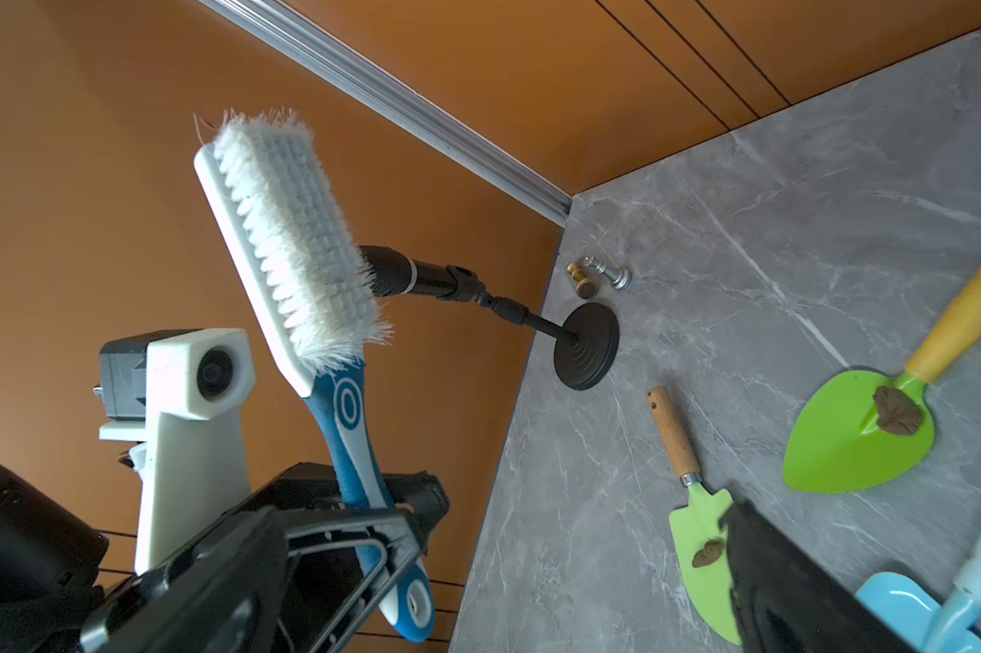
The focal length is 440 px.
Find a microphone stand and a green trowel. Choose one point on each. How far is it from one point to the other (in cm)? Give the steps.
Microphone stand: pixel (587, 336), depth ≈ 59.5 cm
Green trowel: pixel (697, 520), depth ≈ 39.2 cm
Offset in the image plane ≈ 14.2 cm
Depth offset = 59.5 - 39.2 = 20.3 cm
Total distance = √(offset in the image plane² + depth offset²) = √(14.2² + 20.3²) = 24.8 cm
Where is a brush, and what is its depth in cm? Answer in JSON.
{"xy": [302, 264], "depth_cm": 15.2}
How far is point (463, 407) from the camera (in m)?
0.72
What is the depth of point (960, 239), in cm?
31.8
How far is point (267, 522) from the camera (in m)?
0.09
